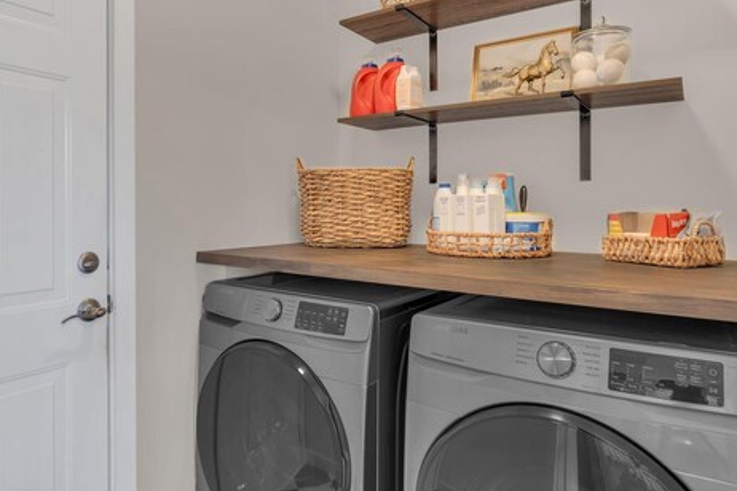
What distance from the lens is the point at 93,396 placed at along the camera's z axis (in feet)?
4.86

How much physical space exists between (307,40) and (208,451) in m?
1.66

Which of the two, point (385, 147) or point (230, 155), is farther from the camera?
point (385, 147)

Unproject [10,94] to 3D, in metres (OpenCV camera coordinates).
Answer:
(-0.92, -0.39, 1.24)

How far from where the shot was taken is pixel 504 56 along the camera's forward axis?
190 cm

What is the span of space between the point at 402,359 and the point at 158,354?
2.62ft

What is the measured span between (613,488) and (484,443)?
25 cm

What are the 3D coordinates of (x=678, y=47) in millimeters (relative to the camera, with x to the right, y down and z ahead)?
(983, -634, 1631)

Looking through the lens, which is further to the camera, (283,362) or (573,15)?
(573,15)

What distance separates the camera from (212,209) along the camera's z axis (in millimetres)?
1772

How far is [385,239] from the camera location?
1868mm

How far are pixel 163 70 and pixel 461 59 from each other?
1145 millimetres

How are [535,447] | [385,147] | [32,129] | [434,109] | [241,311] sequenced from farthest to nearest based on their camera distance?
[385,147], [434,109], [241,311], [32,129], [535,447]

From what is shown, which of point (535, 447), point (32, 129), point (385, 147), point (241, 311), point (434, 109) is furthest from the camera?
point (385, 147)

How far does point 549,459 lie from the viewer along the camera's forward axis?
107 centimetres

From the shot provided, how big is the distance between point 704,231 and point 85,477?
186cm

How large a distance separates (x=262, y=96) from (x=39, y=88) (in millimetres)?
819

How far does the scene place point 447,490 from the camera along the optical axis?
3.99 ft

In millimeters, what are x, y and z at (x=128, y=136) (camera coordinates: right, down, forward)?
(-724, -330, 1476)

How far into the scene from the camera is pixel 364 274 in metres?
1.37

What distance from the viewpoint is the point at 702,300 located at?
96cm

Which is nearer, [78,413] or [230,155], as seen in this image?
[78,413]

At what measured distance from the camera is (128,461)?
156 cm
